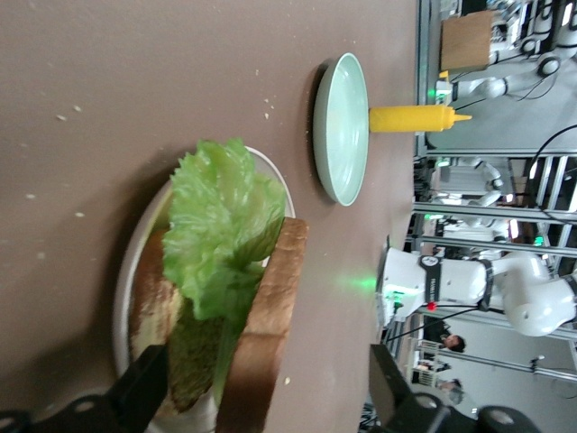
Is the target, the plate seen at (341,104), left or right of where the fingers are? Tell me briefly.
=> Right for the plate seen at (341,104).
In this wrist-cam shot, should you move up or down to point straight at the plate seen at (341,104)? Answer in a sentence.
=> It has to go up to point at the plate seen at (341,104).
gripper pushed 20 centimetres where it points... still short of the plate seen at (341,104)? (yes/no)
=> Yes.
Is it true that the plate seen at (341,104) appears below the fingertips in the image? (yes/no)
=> No.
